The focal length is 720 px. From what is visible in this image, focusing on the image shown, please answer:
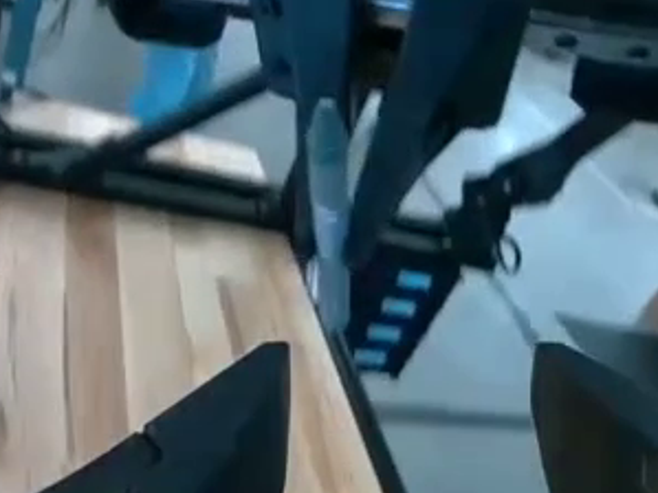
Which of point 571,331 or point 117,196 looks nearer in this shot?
point 117,196

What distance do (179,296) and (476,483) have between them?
1489 millimetres

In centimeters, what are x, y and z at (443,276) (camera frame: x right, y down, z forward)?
(14.1, 3.7, 87.0)

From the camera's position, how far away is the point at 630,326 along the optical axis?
9.995 ft

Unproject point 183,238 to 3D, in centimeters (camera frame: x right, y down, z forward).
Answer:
(-14.1, -0.7, 70.4)

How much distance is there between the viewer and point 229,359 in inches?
23.17

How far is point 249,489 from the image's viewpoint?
0.257 ft

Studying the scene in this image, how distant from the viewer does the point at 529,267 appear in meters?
3.157

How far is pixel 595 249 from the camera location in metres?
3.652

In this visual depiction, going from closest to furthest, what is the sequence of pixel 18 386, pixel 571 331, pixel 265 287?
pixel 18 386 → pixel 265 287 → pixel 571 331

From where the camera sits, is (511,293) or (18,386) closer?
(18,386)

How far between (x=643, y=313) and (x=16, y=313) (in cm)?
318.9

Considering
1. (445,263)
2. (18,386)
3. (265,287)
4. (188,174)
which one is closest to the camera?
(18,386)

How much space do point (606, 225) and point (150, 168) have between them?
12.209 ft

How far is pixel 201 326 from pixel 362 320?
11.92 inches

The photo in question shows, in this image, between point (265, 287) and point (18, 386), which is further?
point (265, 287)

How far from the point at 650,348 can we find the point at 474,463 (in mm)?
1405

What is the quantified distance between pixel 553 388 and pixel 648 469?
2.5 centimetres

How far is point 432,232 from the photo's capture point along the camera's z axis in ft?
2.892

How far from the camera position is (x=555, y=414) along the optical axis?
96mm

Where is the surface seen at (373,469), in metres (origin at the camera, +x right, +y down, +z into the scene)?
(0.035, 0.173, 0.549)

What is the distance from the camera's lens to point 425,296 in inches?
34.43

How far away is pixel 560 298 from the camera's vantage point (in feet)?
9.917
